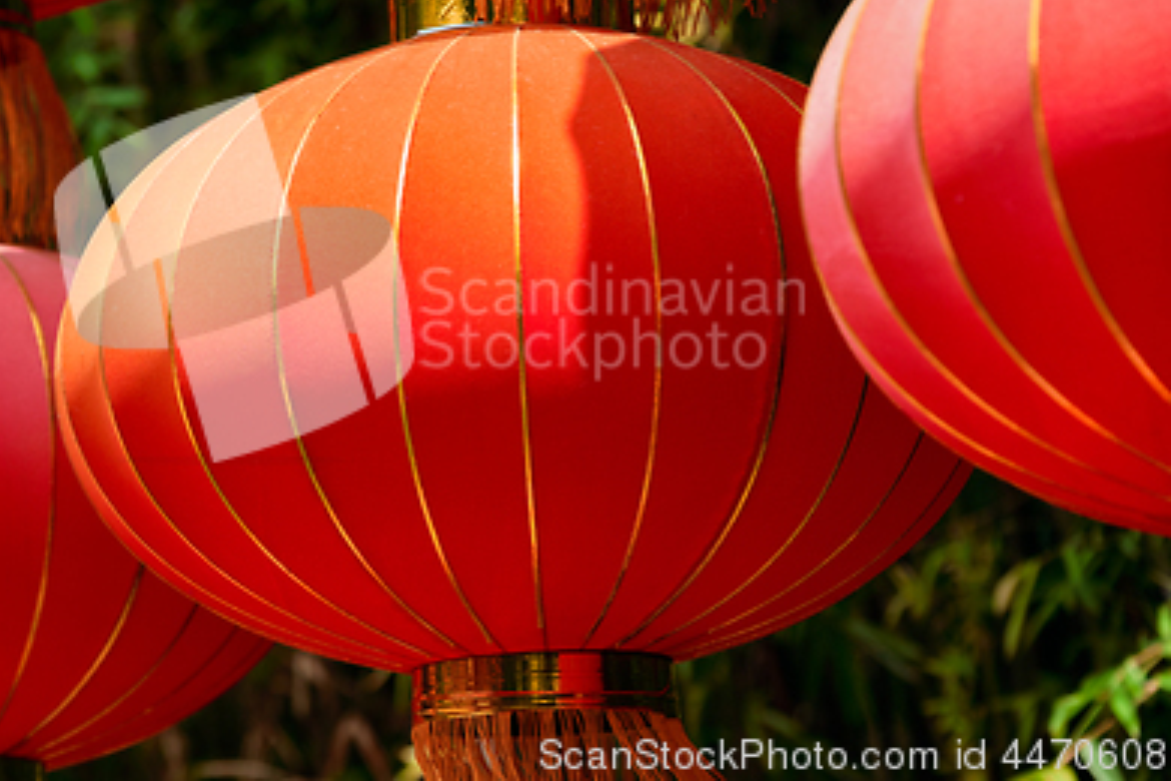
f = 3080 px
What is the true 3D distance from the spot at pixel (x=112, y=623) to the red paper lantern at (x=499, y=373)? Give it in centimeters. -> ~32.9 cm
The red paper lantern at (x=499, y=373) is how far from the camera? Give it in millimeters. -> Maybe 1161 mm.
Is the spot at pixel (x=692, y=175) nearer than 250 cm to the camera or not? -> Yes.
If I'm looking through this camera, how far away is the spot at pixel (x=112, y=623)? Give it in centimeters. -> Roughly 141.5 cm from the viewpoint.
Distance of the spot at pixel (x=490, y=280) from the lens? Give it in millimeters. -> Approximately 1163 mm.
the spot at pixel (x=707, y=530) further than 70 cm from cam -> Yes.
